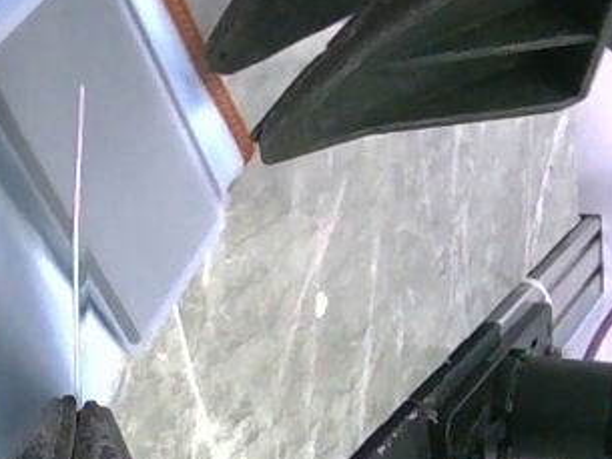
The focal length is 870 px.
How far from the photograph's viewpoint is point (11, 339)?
0.624 feet

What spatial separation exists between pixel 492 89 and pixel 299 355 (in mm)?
136

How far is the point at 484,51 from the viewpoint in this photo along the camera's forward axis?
21.9 cm

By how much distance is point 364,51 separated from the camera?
8.22 inches

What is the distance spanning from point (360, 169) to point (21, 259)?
8.11 inches

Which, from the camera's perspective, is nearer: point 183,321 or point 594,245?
point 183,321

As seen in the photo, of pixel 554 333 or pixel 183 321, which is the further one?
pixel 554 333

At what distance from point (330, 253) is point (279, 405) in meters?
0.067

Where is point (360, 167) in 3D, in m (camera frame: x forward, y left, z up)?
(0.378, -0.020, 0.025)

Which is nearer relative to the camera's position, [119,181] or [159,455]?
[119,181]

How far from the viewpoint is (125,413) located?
0.795 ft

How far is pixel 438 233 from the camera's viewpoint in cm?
46.2

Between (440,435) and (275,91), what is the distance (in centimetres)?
22.0

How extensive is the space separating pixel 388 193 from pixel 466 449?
0.160 meters

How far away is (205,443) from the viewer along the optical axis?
0.915 ft

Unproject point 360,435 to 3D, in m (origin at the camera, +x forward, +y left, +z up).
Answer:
(0.384, -0.023, -0.090)

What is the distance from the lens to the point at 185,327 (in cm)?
26.8

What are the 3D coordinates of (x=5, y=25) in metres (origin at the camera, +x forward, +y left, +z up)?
(0.188, 0.066, 0.046)

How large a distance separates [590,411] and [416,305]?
0.130 metres

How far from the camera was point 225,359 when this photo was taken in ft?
0.946

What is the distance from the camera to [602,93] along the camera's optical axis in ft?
2.488

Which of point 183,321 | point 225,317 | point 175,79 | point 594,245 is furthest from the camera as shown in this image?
point 594,245

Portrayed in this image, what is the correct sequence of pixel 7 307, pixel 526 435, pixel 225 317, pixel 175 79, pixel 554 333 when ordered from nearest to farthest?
pixel 7 307 < pixel 175 79 < pixel 225 317 < pixel 526 435 < pixel 554 333
